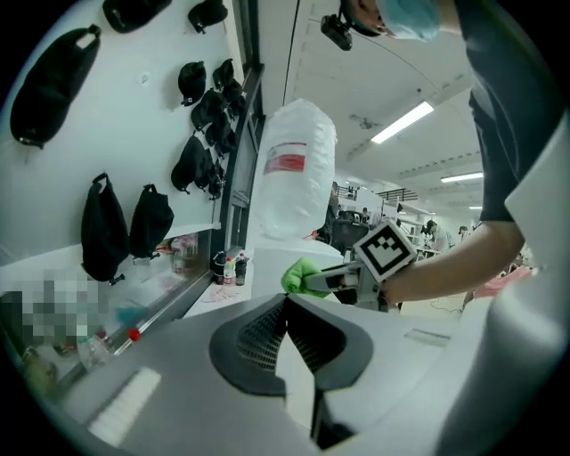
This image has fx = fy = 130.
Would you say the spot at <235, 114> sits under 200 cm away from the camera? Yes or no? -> yes
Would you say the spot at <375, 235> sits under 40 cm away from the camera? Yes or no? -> yes
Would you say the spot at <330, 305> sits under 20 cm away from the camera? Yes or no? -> yes
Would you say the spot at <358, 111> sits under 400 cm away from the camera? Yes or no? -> yes
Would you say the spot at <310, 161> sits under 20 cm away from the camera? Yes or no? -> no
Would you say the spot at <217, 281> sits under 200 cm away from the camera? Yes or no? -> yes
